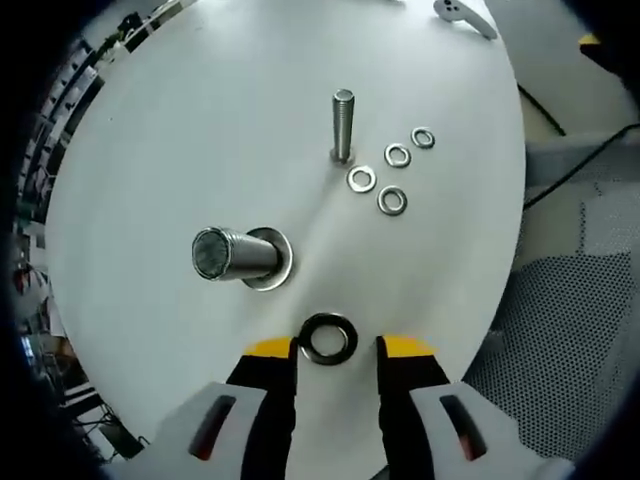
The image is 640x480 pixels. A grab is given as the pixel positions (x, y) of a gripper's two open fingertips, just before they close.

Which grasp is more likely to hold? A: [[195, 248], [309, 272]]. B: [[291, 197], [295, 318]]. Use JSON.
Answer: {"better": "A", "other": "slips"}

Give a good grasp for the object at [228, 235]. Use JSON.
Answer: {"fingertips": [[239, 313], [246, 200]]}

